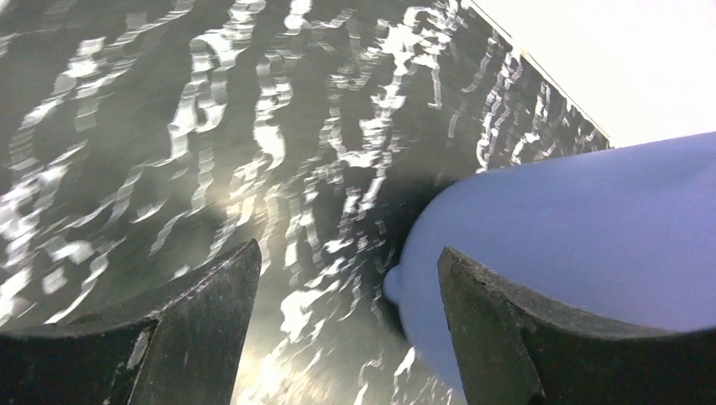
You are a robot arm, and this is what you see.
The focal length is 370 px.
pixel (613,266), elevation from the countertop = 197 millimeters
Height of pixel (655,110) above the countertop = 50 millimeters
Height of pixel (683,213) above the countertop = 216 millimeters
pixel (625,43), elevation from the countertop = 69 millimeters
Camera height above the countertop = 287 millimeters
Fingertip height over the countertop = 152 millimeters
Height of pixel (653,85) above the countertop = 65 millimeters
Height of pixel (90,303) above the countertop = 0 millimeters
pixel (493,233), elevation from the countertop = 125 millimeters
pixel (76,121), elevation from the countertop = 0 millimeters
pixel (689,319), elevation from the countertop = 224 millimeters
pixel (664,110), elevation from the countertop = 57 millimeters
